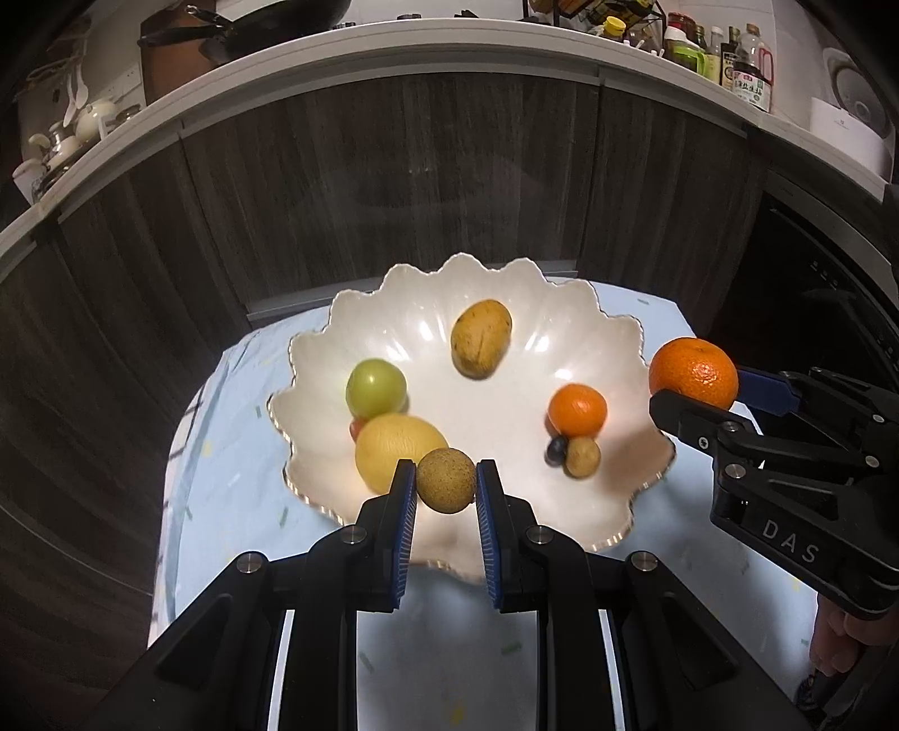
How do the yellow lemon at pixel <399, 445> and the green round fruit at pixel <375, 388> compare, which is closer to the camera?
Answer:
That's the yellow lemon.
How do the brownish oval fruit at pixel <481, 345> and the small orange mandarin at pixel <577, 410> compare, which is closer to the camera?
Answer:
That's the small orange mandarin.
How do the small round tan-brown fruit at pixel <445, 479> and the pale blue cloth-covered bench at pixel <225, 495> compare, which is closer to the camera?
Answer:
That's the small round tan-brown fruit.
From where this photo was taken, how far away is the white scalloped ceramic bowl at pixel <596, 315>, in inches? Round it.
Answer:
The depth is 11 in.
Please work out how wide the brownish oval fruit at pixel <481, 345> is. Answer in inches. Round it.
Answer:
About 2 in.
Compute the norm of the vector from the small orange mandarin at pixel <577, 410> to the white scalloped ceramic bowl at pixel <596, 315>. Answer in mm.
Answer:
Approximately 100 mm.
